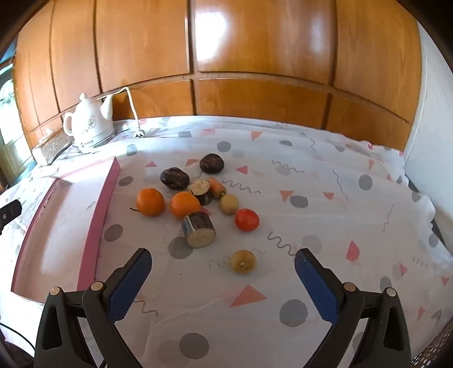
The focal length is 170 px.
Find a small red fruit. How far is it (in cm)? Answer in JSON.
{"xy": [246, 220], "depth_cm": 21.0}
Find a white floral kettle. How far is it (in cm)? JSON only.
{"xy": [90, 124], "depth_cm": 38.3}
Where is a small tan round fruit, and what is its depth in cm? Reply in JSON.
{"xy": [243, 262], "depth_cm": 16.5}
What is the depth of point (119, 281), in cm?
6.9
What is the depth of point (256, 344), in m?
0.12
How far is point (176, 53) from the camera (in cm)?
35.4
